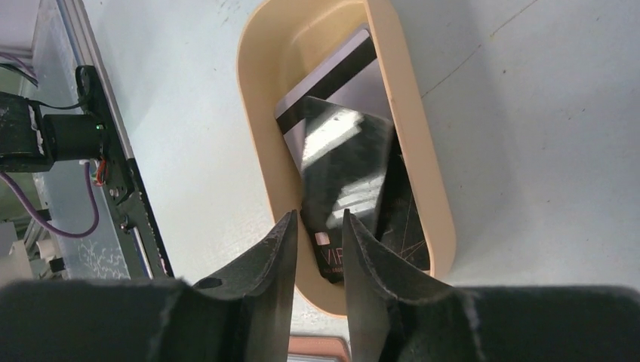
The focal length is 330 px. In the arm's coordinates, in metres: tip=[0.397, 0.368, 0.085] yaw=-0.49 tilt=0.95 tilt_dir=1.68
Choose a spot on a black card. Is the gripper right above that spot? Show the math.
Black card: at (344, 166)
Where the gripper would land: (368, 201)
Error right in the image ≈ -0.016 m
Error up in the image ≈ 0.020 m
Image right, in the arm's axes = (cos(yaw), sin(yaw)) = (cos(-0.49), sin(-0.49)) = (0.882, -0.471)
Image up, in the arm's axes = (-sin(yaw), cos(yaw)) = (0.471, 0.882)
Move = error right * image right + error up * image up = -0.016 * (0.882, -0.471) + 0.020 * (0.471, 0.882) = (-0.005, 0.025) m
Goal = tip + move = (0.397, 0.368) + (-0.005, 0.025) = (0.392, 0.393) m
Distance to move = sqrt((-0.005)^2 + 0.025^2) = 0.025 m
Lined up (within 0.02 m)? 0.025 >= 0.02, so no
